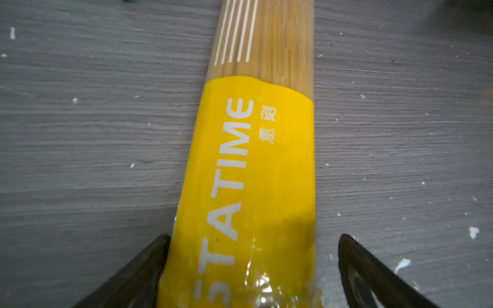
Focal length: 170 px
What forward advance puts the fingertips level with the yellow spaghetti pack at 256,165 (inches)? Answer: 0.5
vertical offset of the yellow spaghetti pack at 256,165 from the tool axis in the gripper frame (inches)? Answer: up by 1.6
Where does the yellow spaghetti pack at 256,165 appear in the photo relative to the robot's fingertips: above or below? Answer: above
